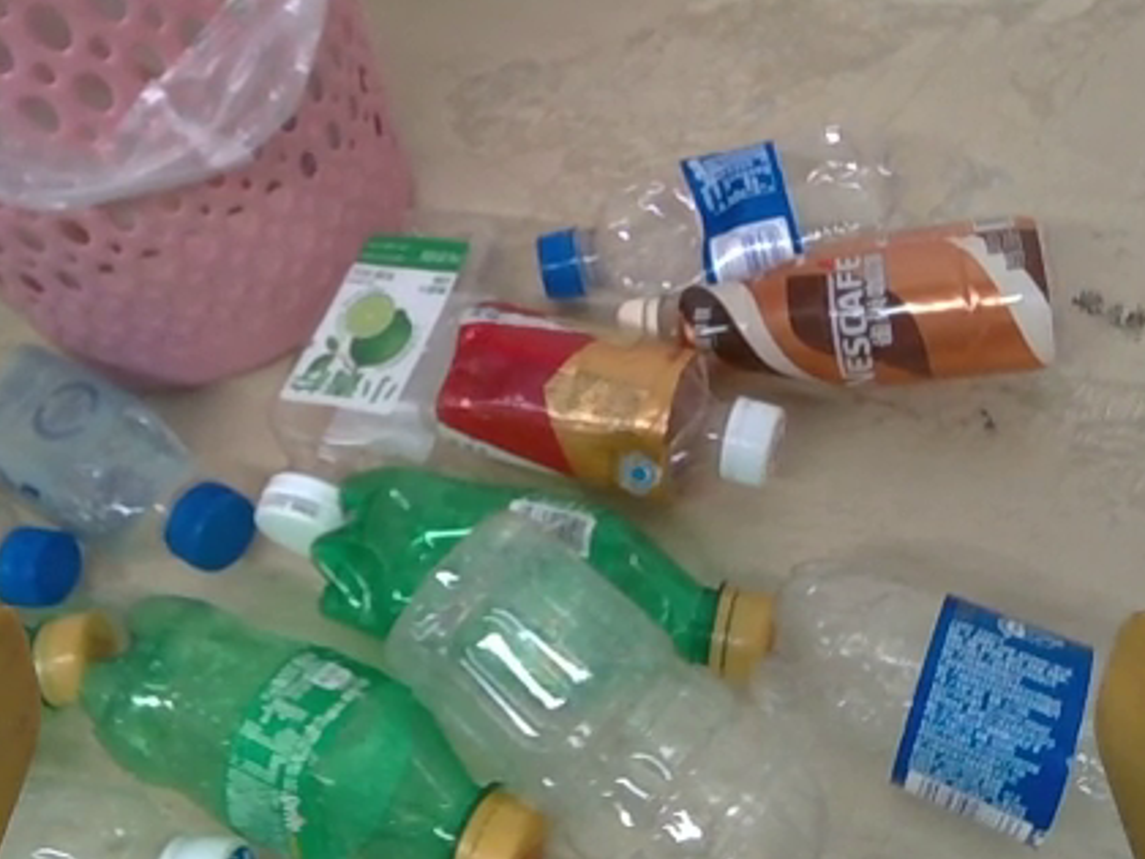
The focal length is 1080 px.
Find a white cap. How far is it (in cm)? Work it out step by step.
Location: (756, 424)
Endpoints: (736, 482), (762, 402)
Apparent span = √((762 − 736)² + (482 − 402)²) = 84 px
True span ≈ 3.0 cm
Depth = focal length × true span ÷ apparent span = 1080 × 3.0 ÷ 84 = 38.6 cm
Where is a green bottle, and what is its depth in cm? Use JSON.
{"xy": [287, 737], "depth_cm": 31.8}
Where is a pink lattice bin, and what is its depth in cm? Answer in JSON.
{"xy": [77, 34], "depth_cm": 34.2}
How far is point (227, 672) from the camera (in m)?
0.342
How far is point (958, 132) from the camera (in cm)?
50.9
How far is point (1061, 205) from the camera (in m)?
0.466
